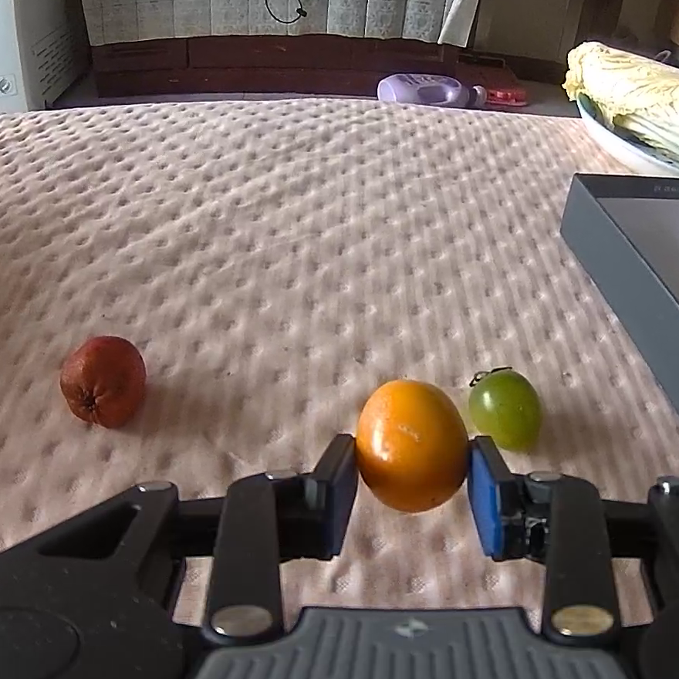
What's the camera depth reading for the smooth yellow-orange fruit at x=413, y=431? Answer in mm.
137

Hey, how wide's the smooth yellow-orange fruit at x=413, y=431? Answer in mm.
28

